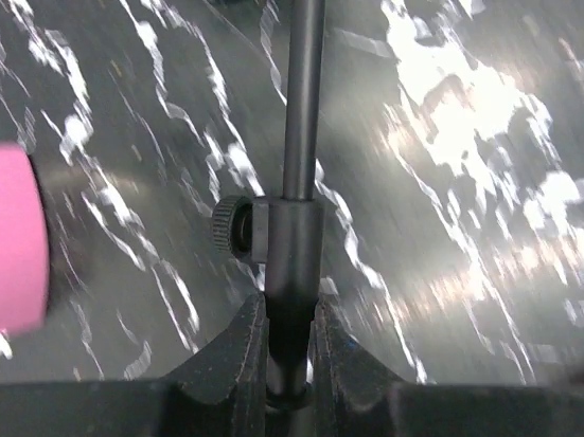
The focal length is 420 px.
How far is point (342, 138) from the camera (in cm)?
18.7
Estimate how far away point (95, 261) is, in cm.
21.2
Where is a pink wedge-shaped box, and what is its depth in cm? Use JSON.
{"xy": [5, 233], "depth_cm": 18.8}
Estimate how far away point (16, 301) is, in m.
0.20
